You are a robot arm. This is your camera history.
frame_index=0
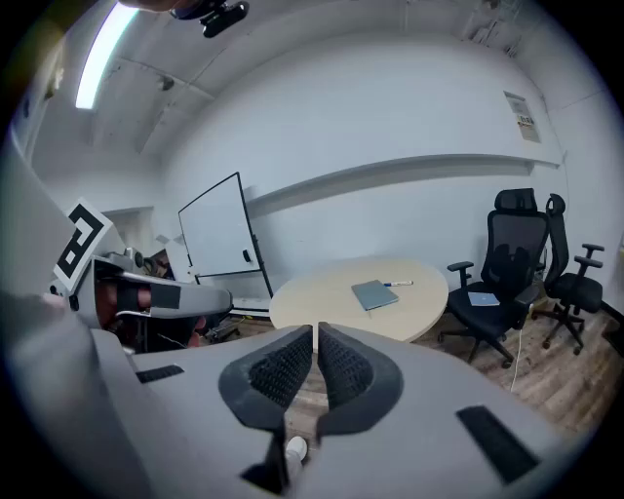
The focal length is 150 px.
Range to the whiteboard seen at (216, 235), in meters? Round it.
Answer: ~1.4 m.
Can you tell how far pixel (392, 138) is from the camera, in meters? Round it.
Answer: ~0.9 m.
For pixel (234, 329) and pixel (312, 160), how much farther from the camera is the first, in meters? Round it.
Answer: ~0.8 m.
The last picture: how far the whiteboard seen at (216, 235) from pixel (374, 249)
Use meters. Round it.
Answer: ~1.6 m.
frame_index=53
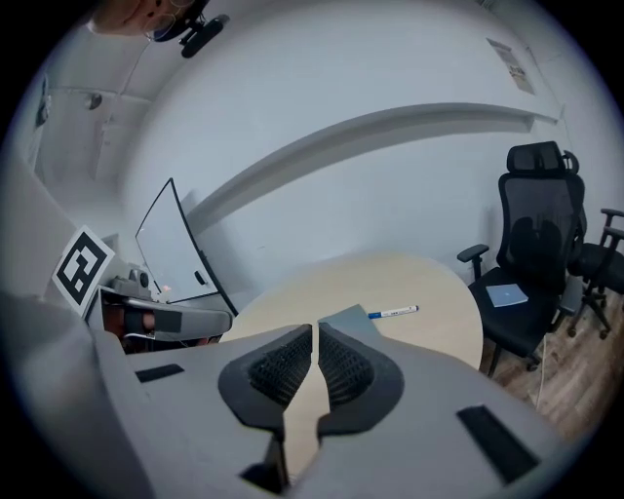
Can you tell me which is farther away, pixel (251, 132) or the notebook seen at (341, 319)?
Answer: Pixel (251, 132).
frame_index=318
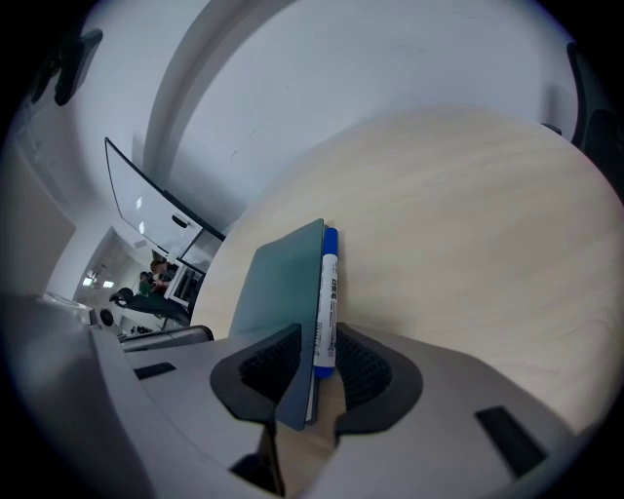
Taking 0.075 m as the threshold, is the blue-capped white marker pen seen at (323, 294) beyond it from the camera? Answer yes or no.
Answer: Yes.
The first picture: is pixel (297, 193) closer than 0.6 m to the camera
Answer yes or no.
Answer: No.
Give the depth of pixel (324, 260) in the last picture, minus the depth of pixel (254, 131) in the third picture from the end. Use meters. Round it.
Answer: -1.1 m.
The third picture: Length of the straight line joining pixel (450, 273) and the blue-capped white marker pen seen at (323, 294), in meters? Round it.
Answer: ~0.1 m.
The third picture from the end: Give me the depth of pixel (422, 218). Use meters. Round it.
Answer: ~1.1 m.
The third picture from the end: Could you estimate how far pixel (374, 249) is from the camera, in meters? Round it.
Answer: ~1.3 m.
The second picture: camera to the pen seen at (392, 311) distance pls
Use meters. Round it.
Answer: ~0.4 m.
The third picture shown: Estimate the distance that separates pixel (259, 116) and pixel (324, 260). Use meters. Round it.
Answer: ~0.8 m.
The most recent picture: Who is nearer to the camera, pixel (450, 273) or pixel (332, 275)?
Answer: Pixel (450, 273).
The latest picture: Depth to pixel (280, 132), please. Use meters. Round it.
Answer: ~0.6 m.
